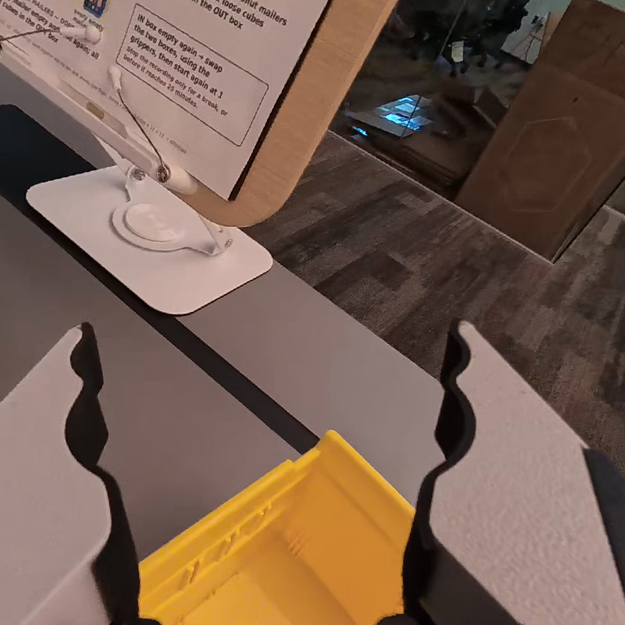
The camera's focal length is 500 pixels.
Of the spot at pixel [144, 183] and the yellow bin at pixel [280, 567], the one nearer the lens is the yellow bin at pixel [280, 567].
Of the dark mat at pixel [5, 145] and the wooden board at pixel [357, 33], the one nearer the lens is the wooden board.
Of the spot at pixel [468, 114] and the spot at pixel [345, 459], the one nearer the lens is the spot at pixel [345, 459].
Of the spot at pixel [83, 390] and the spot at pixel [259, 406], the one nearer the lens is the spot at pixel [83, 390].
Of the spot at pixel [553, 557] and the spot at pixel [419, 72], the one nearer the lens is the spot at pixel [553, 557].
